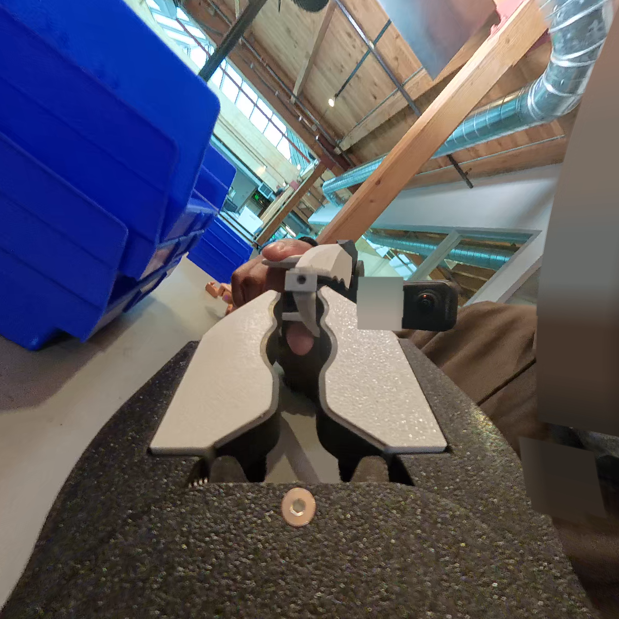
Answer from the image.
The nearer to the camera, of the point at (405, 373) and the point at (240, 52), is the point at (405, 373).
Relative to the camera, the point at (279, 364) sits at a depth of 415 millimetres.
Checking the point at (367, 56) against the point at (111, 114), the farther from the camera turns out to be the point at (367, 56).
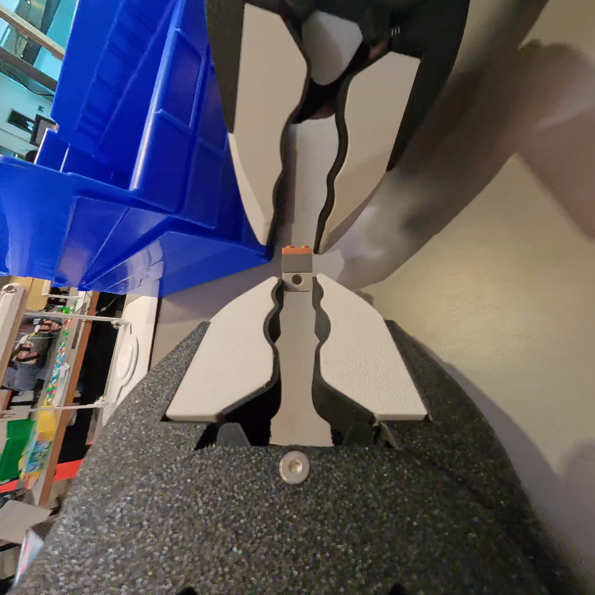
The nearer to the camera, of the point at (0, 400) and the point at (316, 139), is the point at (316, 139).
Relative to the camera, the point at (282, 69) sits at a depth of 99 millimetres.
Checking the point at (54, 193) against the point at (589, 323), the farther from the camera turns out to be the point at (54, 193).
